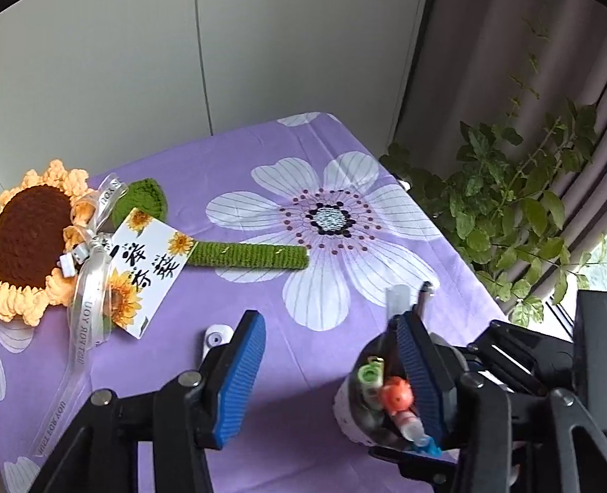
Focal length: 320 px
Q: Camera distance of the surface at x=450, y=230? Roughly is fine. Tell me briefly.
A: 572 millimeters.
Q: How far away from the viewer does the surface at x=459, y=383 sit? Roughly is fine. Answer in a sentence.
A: It's 74 millimeters away.
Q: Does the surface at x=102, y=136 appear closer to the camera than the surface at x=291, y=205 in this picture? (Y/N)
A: N
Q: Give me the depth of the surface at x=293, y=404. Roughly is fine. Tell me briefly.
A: Somewhere near 237 millimeters.
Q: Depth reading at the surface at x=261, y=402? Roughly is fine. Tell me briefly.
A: About 237 millimeters from the camera.
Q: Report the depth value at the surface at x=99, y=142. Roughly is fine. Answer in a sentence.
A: It's roughly 536 millimeters from the lens.
